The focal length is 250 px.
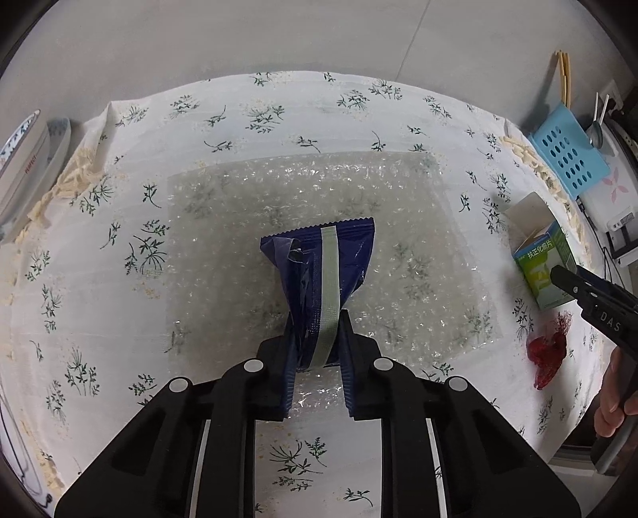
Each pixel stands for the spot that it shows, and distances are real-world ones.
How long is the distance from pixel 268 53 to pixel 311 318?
28.8 centimetres

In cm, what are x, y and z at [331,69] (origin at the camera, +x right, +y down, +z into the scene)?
(1.9, -24.0, 23.7)

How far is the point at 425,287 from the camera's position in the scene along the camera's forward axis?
168mm

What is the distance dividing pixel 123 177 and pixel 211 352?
178 mm

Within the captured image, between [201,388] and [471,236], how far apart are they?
22.8 cm

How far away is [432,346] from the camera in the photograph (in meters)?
0.154

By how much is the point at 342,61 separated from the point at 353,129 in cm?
11.8

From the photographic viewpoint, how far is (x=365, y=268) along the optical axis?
0.135 meters

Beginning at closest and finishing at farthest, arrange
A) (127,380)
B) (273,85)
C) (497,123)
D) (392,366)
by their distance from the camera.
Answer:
(392,366), (127,380), (273,85), (497,123)

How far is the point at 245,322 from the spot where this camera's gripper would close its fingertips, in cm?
4.6

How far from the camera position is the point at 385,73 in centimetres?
24.7

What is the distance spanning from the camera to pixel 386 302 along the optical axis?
0.160 meters

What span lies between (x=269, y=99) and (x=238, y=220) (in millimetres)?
150

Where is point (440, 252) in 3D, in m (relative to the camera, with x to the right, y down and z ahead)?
(0.100, -0.007, 0.180)

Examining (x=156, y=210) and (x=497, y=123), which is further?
(x=497, y=123)

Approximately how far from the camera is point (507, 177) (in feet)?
0.777

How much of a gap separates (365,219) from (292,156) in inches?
3.69

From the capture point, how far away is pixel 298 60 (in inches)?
8.61

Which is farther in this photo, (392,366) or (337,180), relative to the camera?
(337,180)

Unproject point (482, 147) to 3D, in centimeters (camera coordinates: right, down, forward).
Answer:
(22.3, -15.4, 24.7)

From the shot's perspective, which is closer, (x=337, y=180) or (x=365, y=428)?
(x=365, y=428)

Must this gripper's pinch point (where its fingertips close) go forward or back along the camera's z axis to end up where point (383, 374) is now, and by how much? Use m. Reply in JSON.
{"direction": "back", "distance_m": 0.057}

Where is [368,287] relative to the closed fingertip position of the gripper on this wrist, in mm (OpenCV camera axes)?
(35, -18, 31)

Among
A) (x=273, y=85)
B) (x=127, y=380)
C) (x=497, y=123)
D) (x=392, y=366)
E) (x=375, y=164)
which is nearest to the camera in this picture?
(x=392, y=366)

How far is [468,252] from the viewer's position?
0.185m

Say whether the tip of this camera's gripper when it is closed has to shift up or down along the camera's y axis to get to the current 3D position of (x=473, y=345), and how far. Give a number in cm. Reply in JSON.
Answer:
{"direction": "down", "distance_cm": 3.2}

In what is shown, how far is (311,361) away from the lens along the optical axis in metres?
0.112
